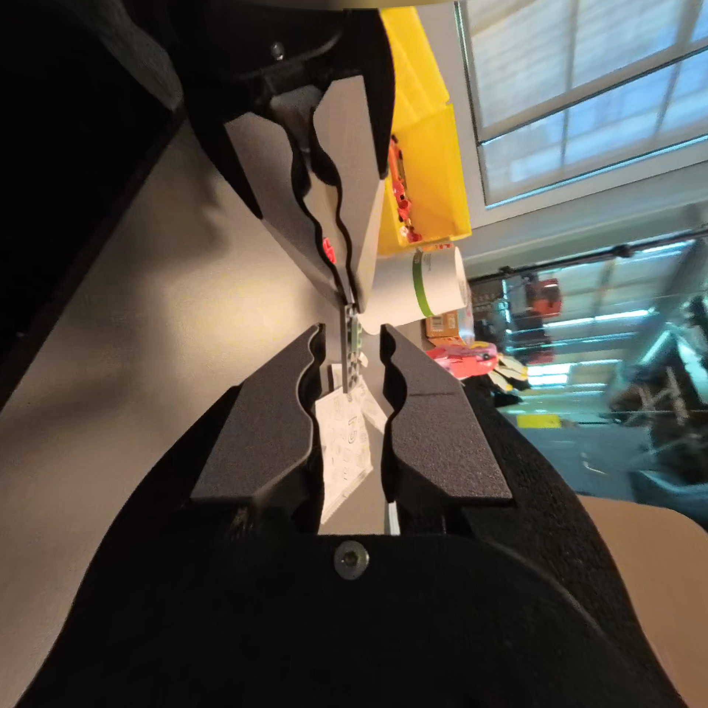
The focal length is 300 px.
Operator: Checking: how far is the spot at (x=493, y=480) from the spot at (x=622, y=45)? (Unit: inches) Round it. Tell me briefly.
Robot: distance from the spot at (x=493, y=480) to the spot at (x=622, y=45) is roughly 140 in
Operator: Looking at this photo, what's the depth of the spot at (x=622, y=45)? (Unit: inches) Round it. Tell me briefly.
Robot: The z-distance from the camera to the spot at (x=622, y=45) is 83 in.
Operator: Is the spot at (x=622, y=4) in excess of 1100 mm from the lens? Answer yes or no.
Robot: yes
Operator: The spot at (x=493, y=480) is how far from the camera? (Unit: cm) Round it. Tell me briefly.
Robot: The spot at (x=493, y=480) sits 7 cm from the camera.
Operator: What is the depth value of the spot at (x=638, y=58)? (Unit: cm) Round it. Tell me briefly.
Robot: The depth of the spot at (x=638, y=58) is 216 cm.
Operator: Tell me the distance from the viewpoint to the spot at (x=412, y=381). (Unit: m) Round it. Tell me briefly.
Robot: The distance between the lens and the spot at (x=412, y=381) is 0.10 m.
